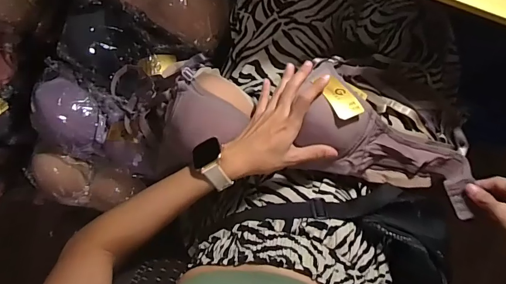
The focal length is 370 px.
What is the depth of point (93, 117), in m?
0.612
